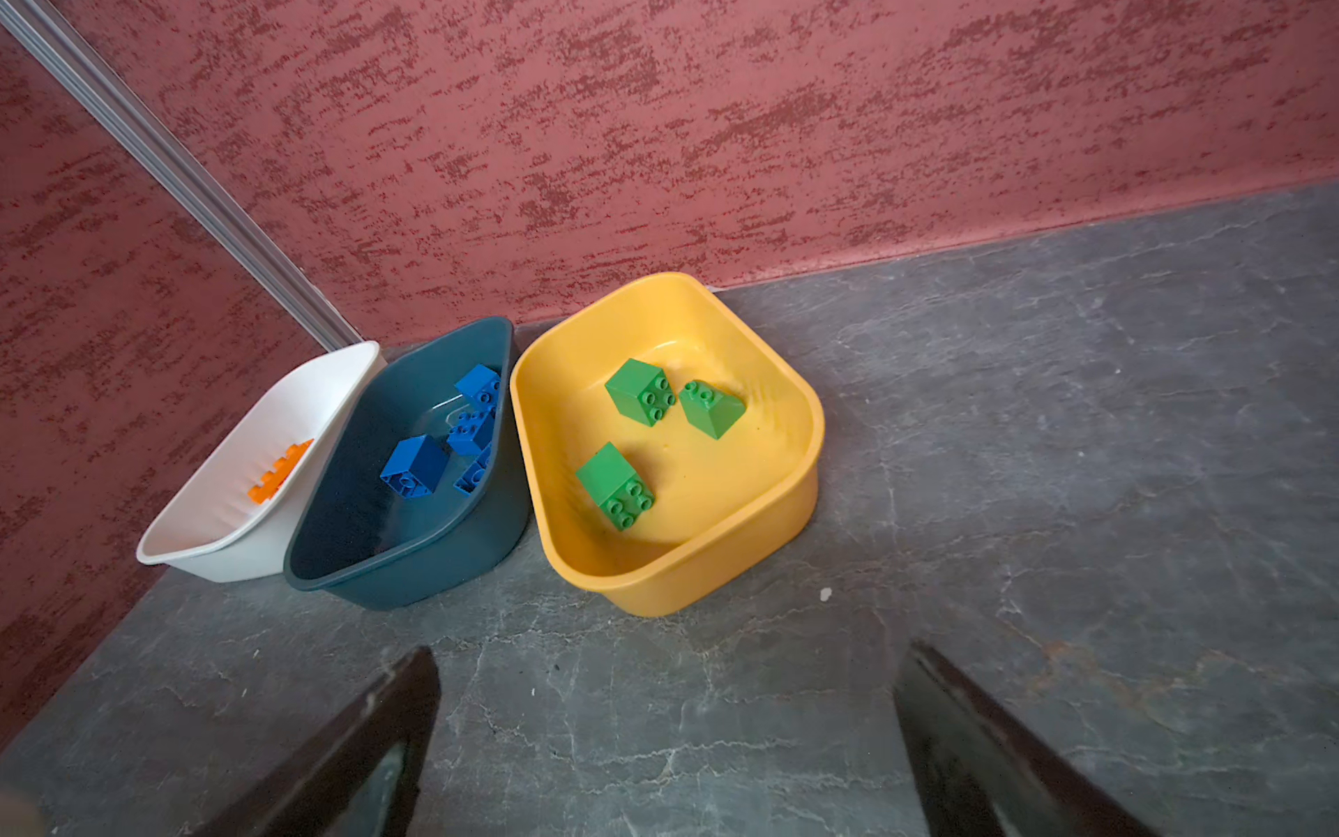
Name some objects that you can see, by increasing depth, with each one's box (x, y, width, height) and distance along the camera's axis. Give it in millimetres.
- yellow plastic bin: [510, 273, 314, 344]; 299 mm
- green toy block: [577, 443, 78, 88]; 306 mm
- green toy block: [679, 380, 67, 59]; 321 mm
- green toy block: [605, 359, 70, 67]; 350 mm
- dark blue plastic bin: [284, 317, 247, 293]; 373 mm
- blue toy block: [380, 435, 68, 64]; 402 mm
- blue toy block: [447, 409, 48, 47]; 417 mm
- blue toy block: [455, 365, 46, 46]; 443 mm
- white plastic bin: [137, 341, 249, 241]; 458 mm
- orange toy block: [248, 439, 66, 66]; 495 mm

